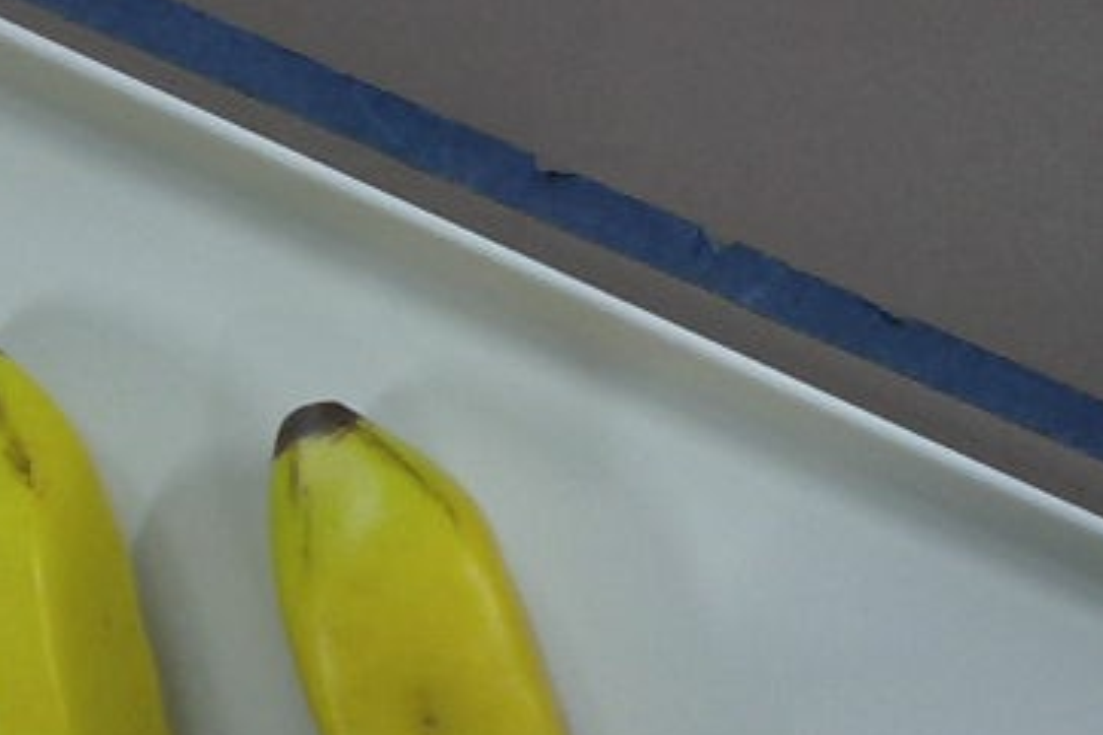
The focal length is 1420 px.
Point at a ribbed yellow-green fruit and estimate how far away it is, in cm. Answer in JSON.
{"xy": [422, 669], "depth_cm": 19.0}
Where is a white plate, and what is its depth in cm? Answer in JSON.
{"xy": [860, 669], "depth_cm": 22.7}
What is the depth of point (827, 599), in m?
0.228
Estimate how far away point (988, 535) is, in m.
0.233
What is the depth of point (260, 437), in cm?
21.9
